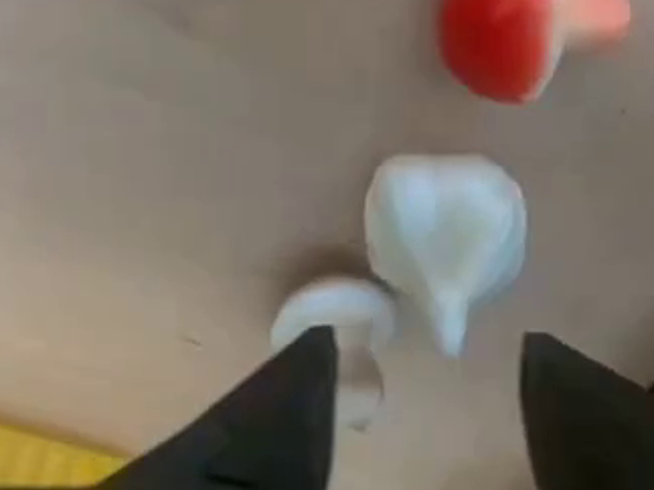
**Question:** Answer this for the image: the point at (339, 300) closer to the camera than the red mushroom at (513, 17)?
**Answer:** no

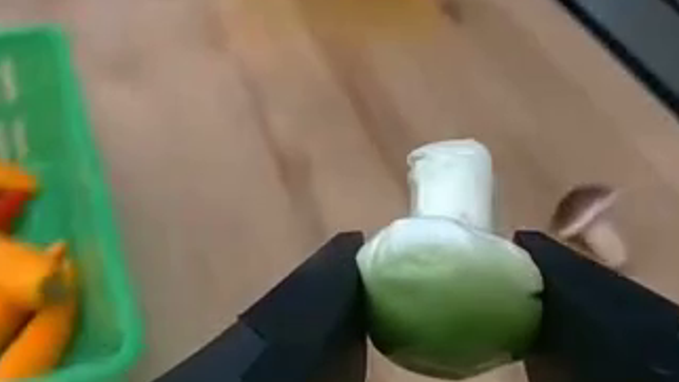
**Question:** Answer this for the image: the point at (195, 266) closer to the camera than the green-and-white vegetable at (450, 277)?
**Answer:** no

